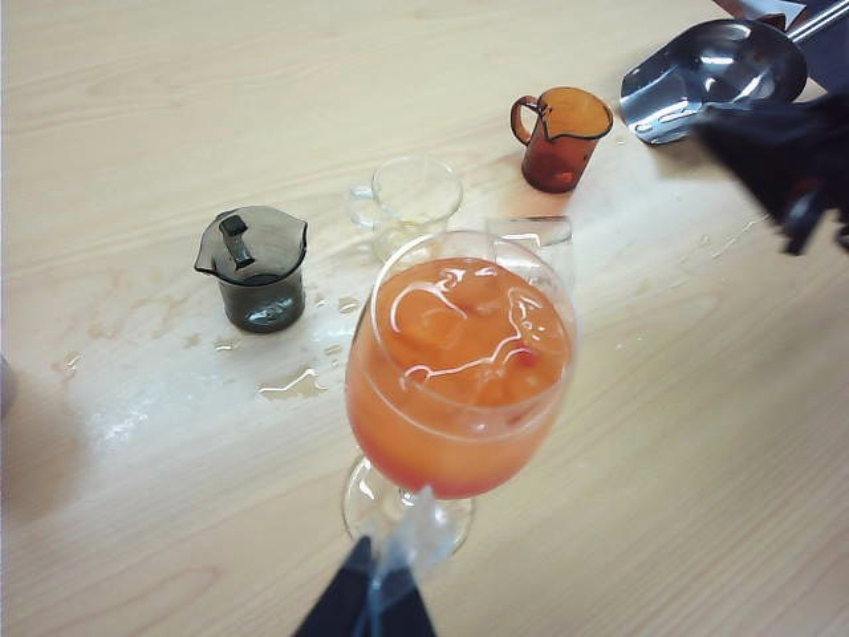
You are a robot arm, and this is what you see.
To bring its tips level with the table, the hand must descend 0.248 metres.
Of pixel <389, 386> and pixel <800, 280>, pixel <389, 386> is higher.
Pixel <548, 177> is 0.018 metres above the table.
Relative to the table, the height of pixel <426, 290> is 0.200 metres.
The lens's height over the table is 0.348 metres.
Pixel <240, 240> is 0.036 metres above the table.
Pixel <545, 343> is 0.198 metres above the table.
